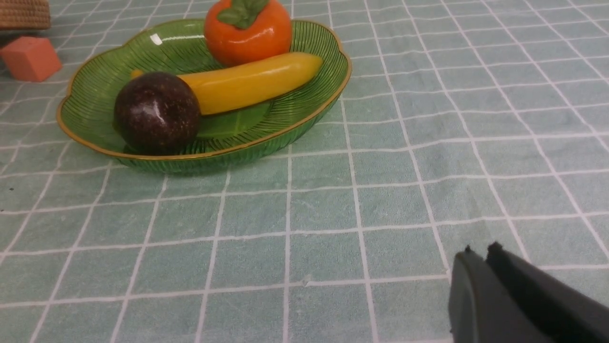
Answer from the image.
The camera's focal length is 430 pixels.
Straight-line distance, the surface at (227, 37) to the surface at (546, 25)? Roughly is fine.
34 centimeters

If you stretched a string from the surface at (569, 60) straight to the surface at (88, 227), how long would it be? Roughly is fine.
44 centimeters

Please report how much more distance separates the camera from the surface at (74, 17) than from the surface at (569, 60). Roughly is fine.
19 centimeters

Now determine: the surface at (88, 227) or the surface at (227, 37), which is farther from the camera?
The surface at (227, 37)

How far away does the surface at (546, 25) sit from the point where this was shot? Roughly is fine.
47 centimeters

Tell me if the surface at (293, 74) is farther away than the surface at (591, 141). Return a boolean.
True

Between the surface at (591, 141) and the surface at (293, 74), what's the distance? Roughly is fine.
25 centimeters

